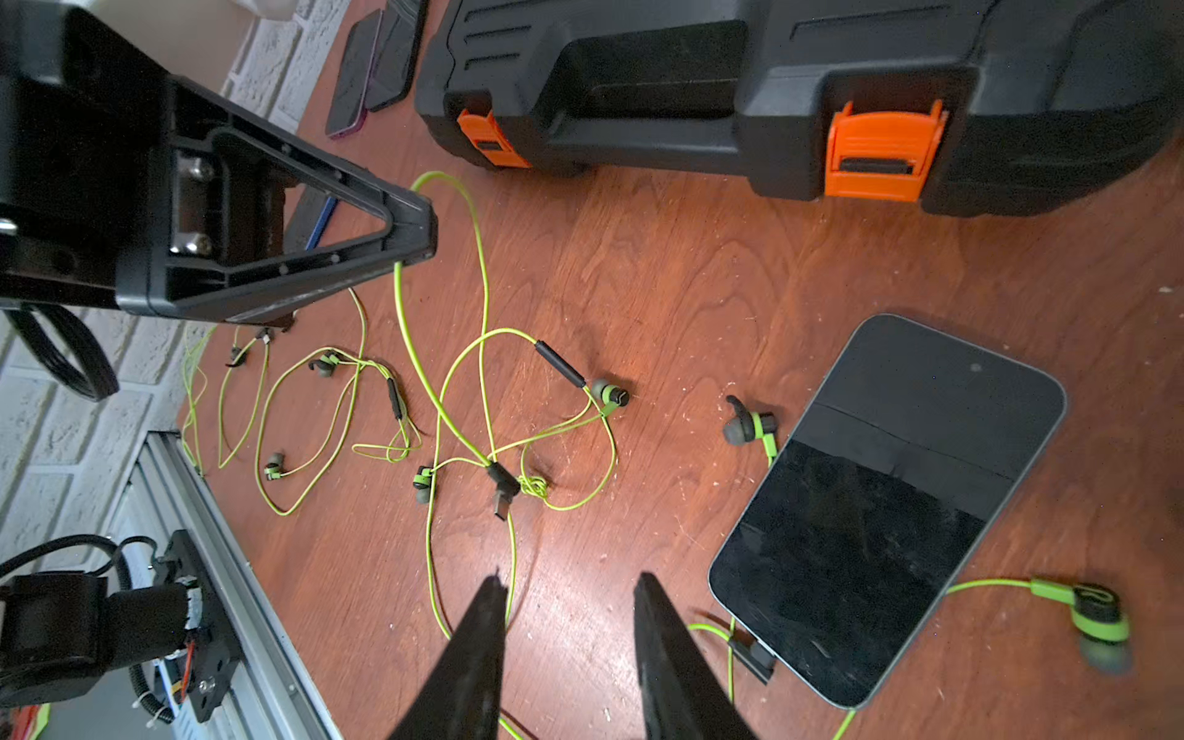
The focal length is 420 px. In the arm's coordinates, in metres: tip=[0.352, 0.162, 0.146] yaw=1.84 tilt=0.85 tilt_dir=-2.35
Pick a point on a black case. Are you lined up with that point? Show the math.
Black case: at (705, 86)
Where the gripper would land, going straight down: (574, 600)
Gap right in the image ≈ 0.024 m
Gap up in the image ≈ 0.209 m
Image right, in the arm's axes = (cos(yaw), sin(yaw)) = (cos(1.84), sin(1.84)) = (-0.266, 0.964)
Image up, in the arm's axes = (-sin(yaw), cos(yaw)) = (-0.964, -0.266)
Move = gap right · image right + gap up · image up = 0.024 · (-0.266, 0.964) + 0.209 · (-0.964, -0.266) = (-0.208, -0.032) m
New position = tip + move = (0.352, 0.162) + (-0.208, -0.032) = (0.144, 0.130) m
Distance to move = √((-0.208)² + (-0.032)²) = 0.210 m
Lined up (within 0.02 m)? 0.210 ≥ 0.02, so no
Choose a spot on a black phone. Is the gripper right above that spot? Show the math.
Black phone: at (927, 425)
Where the gripper would land, going straight down: (574, 600)
Gap right in the image ≈ 0.094 m
Gap up in the image ≈ 0.046 m
Image right, in the arm's axes = (cos(yaw), sin(yaw)) = (cos(1.84), sin(1.84)) = (-0.266, 0.964)
Image up, in the arm's axes = (-sin(yaw), cos(yaw)) = (-0.964, -0.266)
Move = gap right · image right + gap up · image up = 0.094 · (-0.266, 0.964) + 0.046 · (-0.964, -0.266) = (-0.069, 0.078) m
New position = tip + move = (0.352, 0.162) + (-0.069, 0.078) = (0.283, 0.240) m
Distance to move = √((-0.069)² + 0.078²) = 0.104 m
Lined up (within 0.02 m)? 0.104 ≥ 0.02, so no
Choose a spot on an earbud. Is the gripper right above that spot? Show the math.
Earbud: at (750, 427)
Where the gripper would land, going straight down: (574, 600)
Gap right in the image ≈ 0.026 m
Gap up in the image ≈ 0.047 m
Image right, in the arm's axes = (cos(yaw), sin(yaw)) = (cos(1.84), sin(1.84)) = (-0.266, 0.964)
Image up, in the arm's axes = (-sin(yaw), cos(yaw)) = (-0.964, -0.266)
Move = gap right · image right + gap up · image up = 0.026 · (-0.266, 0.964) + 0.047 · (-0.964, -0.266) = (-0.052, 0.013) m
New position = tip + move = (0.352, 0.162) + (-0.052, 0.013) = (0.300, 0.175) m
Distance to move = √((-0.052)² + 0.013²) = 0.054 m
Lined up (within 0.02 m)? 0.054 ≥ 0.02, so no
